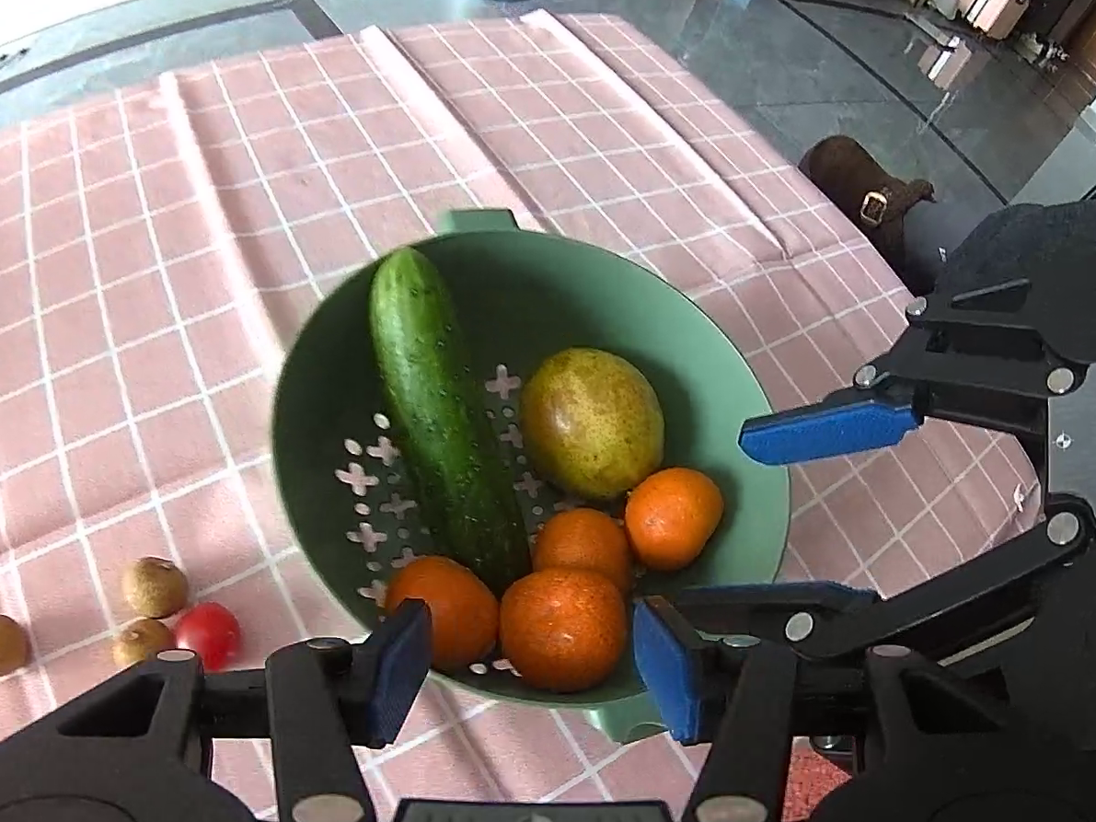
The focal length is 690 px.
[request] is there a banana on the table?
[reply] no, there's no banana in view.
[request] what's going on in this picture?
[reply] black robot grippers with blue pads are reaching around a bowl of produce on a checked tablecloth.
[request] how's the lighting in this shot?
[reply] bright, a bit washed out at the top
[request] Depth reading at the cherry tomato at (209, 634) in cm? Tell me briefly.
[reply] About 23.5cm.
